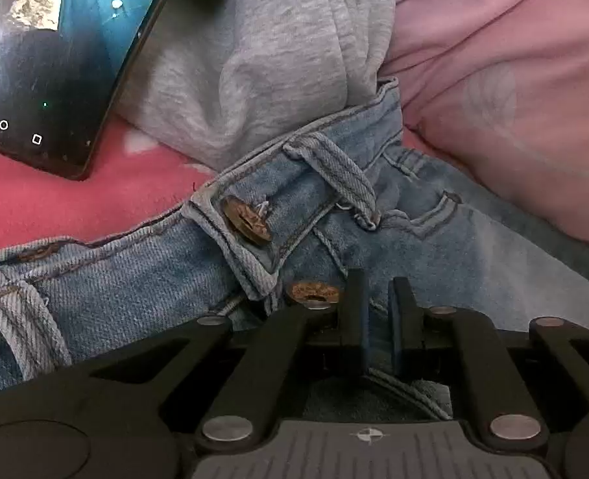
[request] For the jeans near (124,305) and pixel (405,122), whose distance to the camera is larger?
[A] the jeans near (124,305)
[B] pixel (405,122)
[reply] [B] pixel (405,122)
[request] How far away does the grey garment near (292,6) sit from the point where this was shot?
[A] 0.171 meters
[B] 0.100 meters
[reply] [A] 0.171 meters
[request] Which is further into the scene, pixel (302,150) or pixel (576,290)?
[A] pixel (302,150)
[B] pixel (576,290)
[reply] [B] pixel (576,290)
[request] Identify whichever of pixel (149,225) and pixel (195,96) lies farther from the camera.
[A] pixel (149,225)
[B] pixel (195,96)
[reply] [B] pixel (195,96)
